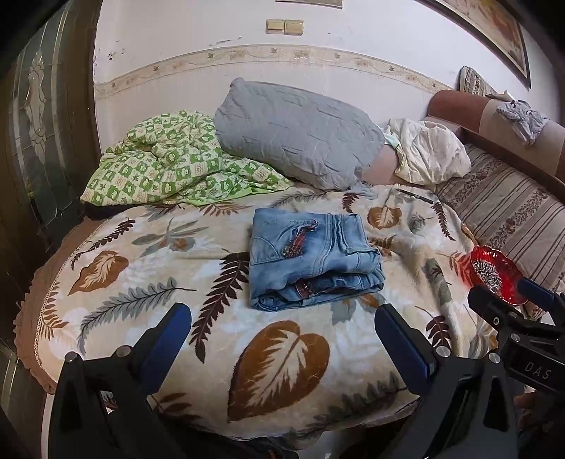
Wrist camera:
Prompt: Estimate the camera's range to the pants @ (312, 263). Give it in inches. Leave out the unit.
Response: 11.2

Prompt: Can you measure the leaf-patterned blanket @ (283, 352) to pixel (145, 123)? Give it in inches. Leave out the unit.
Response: 33.5

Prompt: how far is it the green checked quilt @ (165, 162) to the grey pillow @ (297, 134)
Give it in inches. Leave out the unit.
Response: 16.8

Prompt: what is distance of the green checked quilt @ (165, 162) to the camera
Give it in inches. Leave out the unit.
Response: 22.6

